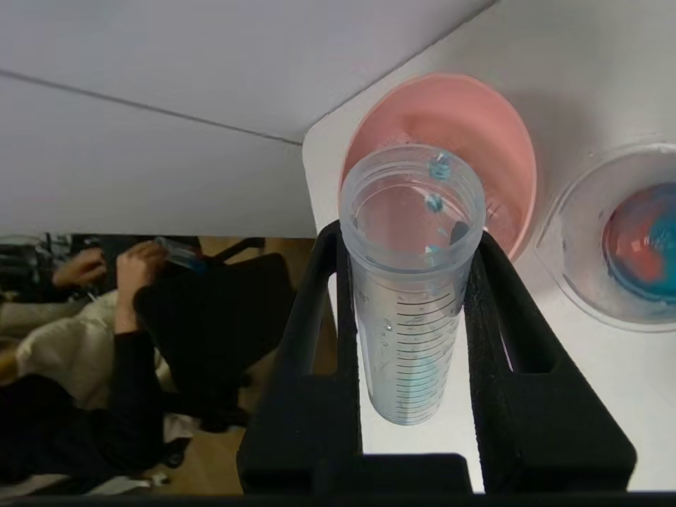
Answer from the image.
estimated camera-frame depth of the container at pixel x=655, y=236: 0.265 m
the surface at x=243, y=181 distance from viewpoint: 0.600 m
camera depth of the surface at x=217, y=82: 0.371 m
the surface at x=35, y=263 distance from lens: 2.941 m
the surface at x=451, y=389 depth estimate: 0.369 m
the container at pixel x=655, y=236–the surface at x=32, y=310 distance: 1.198 m
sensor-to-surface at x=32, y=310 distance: 1.064 m
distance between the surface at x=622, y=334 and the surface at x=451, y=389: 0.140 m
